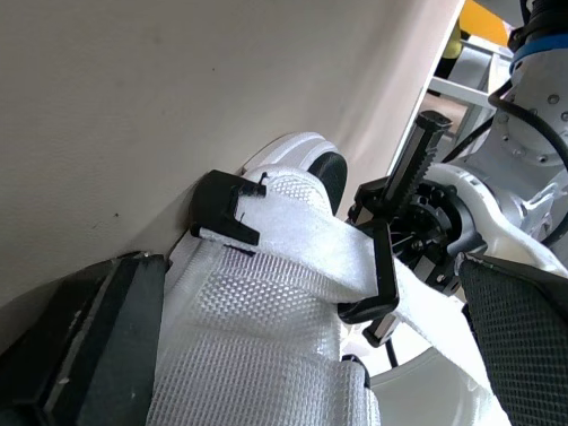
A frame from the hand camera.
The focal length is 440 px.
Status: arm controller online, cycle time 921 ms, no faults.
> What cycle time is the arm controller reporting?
921 ms
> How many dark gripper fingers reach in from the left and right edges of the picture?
Two
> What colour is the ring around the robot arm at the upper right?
Blue
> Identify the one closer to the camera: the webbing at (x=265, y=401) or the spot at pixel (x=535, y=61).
The webbing at (x=265, y=401)
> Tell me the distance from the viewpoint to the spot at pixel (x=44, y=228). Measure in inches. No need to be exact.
3 inches
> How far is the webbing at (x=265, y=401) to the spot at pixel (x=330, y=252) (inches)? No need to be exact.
2 inches
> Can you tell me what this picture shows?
A close view from a gripper camera shows white mesh fabric and a white strap with black clips against a pale surface, with part of another robot arm at the right.
